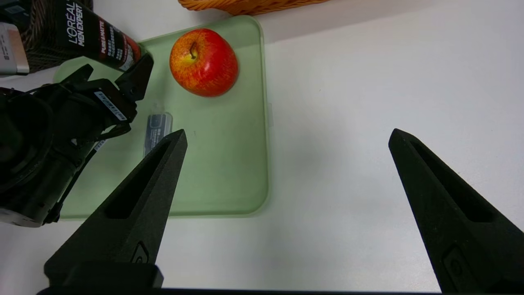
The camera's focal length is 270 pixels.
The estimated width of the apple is 8.3 centimetres.
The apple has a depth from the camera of 30.0 centimetres.
